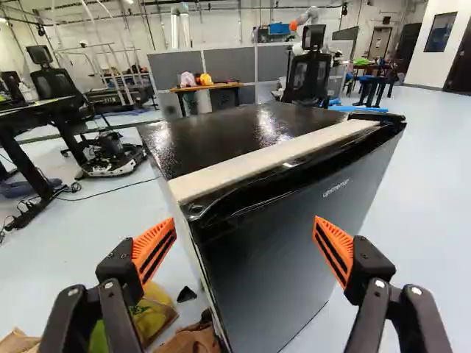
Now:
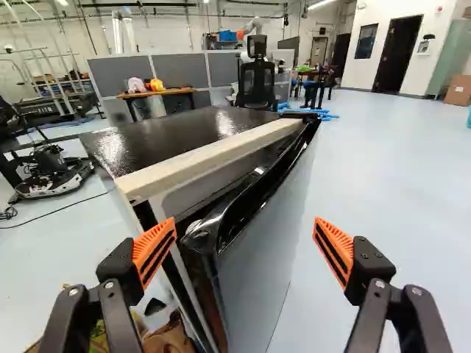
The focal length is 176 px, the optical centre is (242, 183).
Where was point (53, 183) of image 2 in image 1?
[112, 165]
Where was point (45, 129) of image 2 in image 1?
[108, 117]
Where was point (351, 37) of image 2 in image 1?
[421, 27]
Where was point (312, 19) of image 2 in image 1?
[376, 7]
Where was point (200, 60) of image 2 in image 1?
[249, 54]
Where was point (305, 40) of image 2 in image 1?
[364, 30]
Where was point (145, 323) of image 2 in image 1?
[177, 310]
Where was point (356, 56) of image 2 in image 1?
[426, 49]
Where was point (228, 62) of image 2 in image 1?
[277, 56]
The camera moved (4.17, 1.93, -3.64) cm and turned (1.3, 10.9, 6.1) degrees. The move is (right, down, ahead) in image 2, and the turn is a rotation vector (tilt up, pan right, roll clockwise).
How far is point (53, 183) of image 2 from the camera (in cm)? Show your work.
Same point in image 1: (112, 165)
Lens distortion: too large to triangulate
Depth by eye ≈ 154.1 cm
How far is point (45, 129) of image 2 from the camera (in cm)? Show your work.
Same point in image 1: (108, 117)
Lens distortion: too large to triangulate
Depth by eye ≈ 344.5 cm
